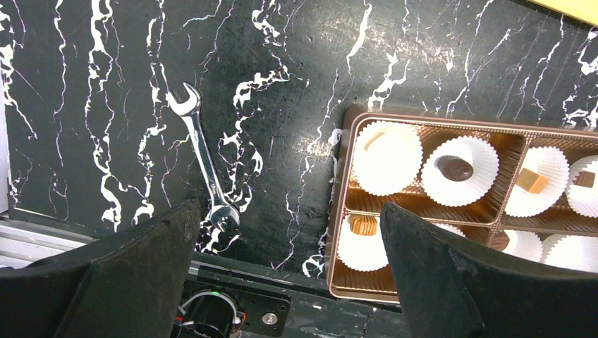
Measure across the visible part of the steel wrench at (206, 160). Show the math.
Actual span ≈ 14.9 cm
Edge pixels: (185, 101), (228, 223)
Apparent span = √((228 - 185)² + (223 - 101)²) = 129 px
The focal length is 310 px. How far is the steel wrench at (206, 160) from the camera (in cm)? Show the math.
Distance from the camera = focal length · actual span / apparent span = 310 · 14.9 / 129 = 35.8 cm
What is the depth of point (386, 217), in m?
0.14
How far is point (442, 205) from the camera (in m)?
0.32
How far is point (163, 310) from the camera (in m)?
0.11
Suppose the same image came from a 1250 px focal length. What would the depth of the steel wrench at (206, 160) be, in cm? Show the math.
Distance from the camera = focal length · actual span / apparent span = 1250 · 14.9 / 129 = 144.4 cm
